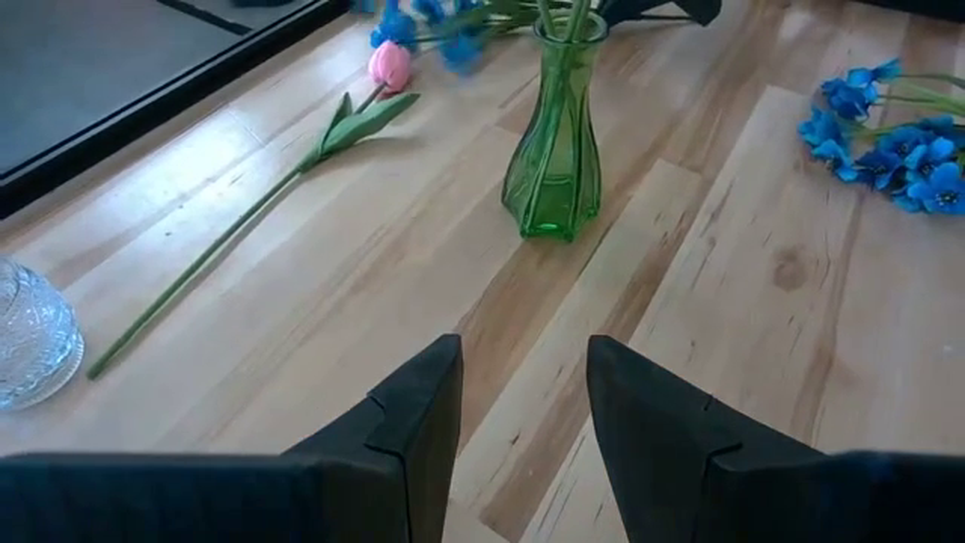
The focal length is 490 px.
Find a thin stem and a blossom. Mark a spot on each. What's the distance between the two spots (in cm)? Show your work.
Thin stem: at (260, 205), depth: about 34.6 cm
Blossom: at (940, 193), depth: about 31.8 cm
Offset across the image: about 46.0 cm
Depth offset = 34.6 - 31.8 = 2.8 cm
Distance = sqrt(offset across the image^2 + depth offset^2) = sqrt(46.0^2 + 2.8^2) = 46.1 cm
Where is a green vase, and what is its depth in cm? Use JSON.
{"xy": [551, 183], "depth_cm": 29.4}
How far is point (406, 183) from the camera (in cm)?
35.6
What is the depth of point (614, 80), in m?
0.431
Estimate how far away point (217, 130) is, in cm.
39.9
